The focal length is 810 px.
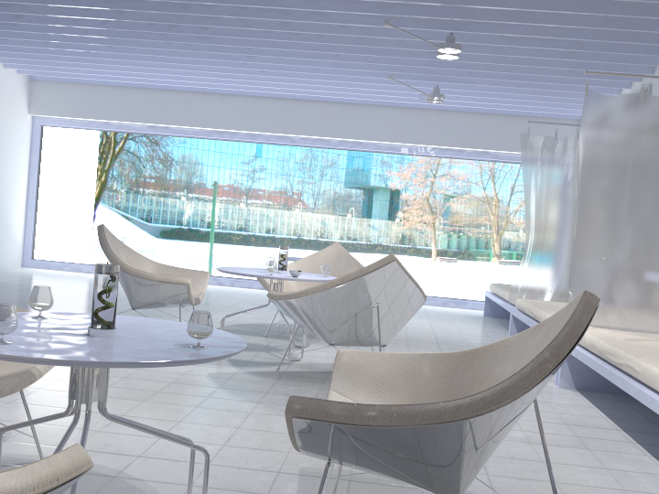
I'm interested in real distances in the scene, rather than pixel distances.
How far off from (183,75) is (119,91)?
5.12 ft

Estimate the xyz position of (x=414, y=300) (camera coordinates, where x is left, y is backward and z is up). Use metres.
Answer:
(-0.48, -4.60, -0.30)

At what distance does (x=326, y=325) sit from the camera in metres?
4.49

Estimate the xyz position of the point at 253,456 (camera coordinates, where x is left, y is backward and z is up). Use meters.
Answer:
(0.28, -2.99, -0.77)

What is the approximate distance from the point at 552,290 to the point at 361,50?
2752 millimetres

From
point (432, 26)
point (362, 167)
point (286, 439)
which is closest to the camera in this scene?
point (286, 439)

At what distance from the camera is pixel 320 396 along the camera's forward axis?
4.16m

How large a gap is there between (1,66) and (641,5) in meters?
7.42

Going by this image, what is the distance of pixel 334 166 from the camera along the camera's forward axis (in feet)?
39.4

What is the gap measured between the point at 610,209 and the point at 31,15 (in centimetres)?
524

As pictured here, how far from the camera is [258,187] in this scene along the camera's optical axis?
39.7 ft

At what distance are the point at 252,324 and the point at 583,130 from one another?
317 cm

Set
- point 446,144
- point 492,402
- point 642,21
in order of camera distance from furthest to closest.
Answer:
point 446,144, point 642,21, point 492,402

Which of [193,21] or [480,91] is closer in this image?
[193,21]

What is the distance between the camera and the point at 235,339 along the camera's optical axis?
7.33ft

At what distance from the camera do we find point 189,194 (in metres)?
12.2

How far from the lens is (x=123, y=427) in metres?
3.22

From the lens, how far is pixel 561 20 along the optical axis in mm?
5842

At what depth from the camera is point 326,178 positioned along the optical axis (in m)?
12.0

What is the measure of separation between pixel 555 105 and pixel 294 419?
8140 millimetres

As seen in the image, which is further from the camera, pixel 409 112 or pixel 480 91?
pixel 409 112

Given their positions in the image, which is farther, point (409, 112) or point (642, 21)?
point (409, 112)

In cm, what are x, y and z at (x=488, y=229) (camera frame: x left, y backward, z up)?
(-231, -1184, 26)
